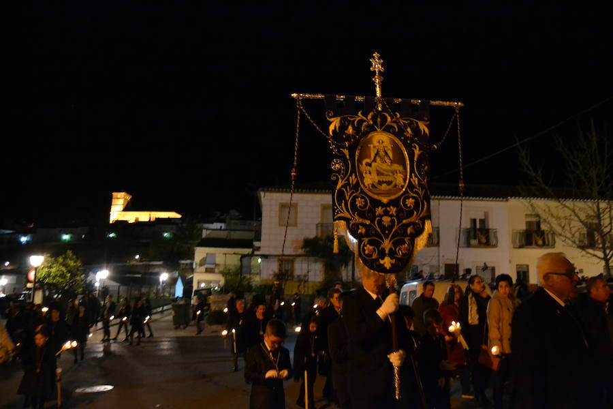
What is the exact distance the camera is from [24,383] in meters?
8.02

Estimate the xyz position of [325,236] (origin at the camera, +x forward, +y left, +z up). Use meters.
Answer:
(29.45, -1.18, -1.99)

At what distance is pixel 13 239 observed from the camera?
5806cm

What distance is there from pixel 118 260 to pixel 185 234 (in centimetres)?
925

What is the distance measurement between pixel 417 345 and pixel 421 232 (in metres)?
1.44

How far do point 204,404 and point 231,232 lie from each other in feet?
115

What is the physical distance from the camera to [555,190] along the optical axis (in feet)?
102

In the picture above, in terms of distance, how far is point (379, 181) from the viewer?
6062 mm

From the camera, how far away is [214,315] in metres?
23.4

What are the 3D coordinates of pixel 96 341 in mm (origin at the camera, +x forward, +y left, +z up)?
(18578, 8334, -5443)

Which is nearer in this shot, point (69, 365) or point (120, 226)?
point (69, 365)

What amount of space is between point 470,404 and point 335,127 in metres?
5.03

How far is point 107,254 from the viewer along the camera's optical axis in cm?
5259

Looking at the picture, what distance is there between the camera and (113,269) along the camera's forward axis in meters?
44.5

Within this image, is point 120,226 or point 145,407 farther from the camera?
point 120,226

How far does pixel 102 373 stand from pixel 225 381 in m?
3.53

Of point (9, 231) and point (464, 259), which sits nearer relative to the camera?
point (464, 259)

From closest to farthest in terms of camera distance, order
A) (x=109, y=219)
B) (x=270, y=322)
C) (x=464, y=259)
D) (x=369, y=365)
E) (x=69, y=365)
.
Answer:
(x=369, y=365), (x=270, y=322), (x=69, y=365), (x=464, y=259), (x=109, y=219)

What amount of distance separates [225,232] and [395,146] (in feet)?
124

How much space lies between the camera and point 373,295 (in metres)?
4.07

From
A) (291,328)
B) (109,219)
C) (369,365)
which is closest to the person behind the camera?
(369,365)

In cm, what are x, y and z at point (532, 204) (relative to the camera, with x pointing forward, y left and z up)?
(2992, -1447, 2)

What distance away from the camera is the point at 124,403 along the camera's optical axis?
8469 mm
